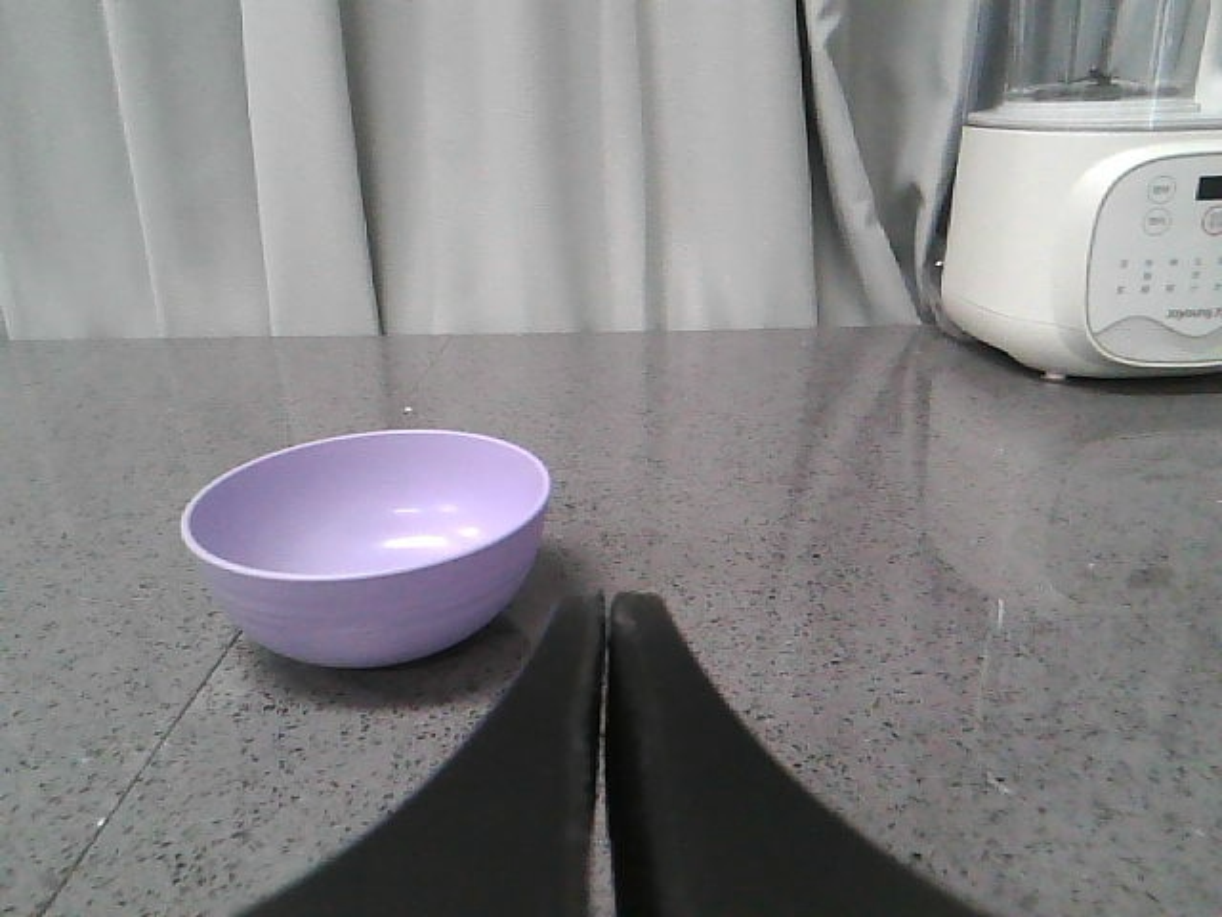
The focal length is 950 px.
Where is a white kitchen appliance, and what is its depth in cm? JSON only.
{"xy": [1083, 243], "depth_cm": 58.9}
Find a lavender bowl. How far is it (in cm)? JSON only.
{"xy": [367, 549], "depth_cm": 40.6}
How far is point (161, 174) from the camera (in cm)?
78.2
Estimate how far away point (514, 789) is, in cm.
7.5
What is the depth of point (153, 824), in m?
0.281
